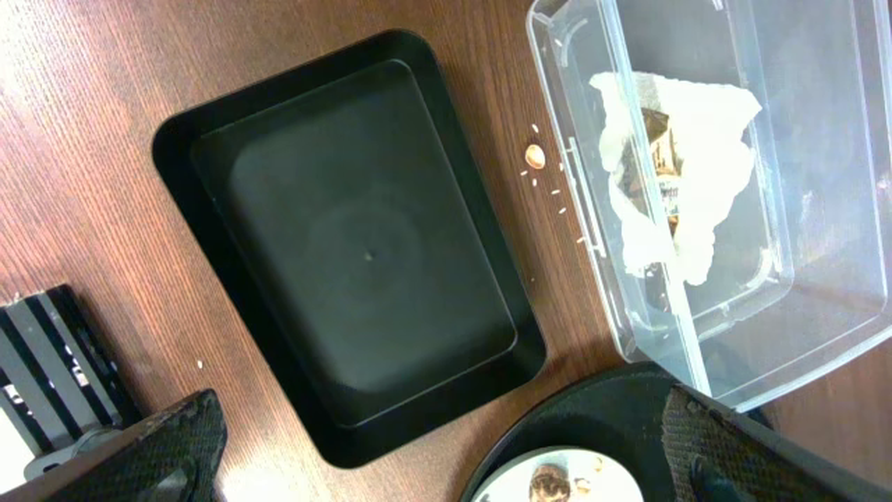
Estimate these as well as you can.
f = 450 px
Input: Is the breadth of the shallow black tray located at (317, 168) smaller than 300 mm? Return a boolean.
Output: True
Input: How long would the shallow black tray located at (317, 168) be if I held it up to a ruler? Measure in mm.
Output: Approx. 283 mm
Input: Let me know the depth of the shallow black tray located at (317, 168). Measure in mm.
Output: Approx. 329 mm
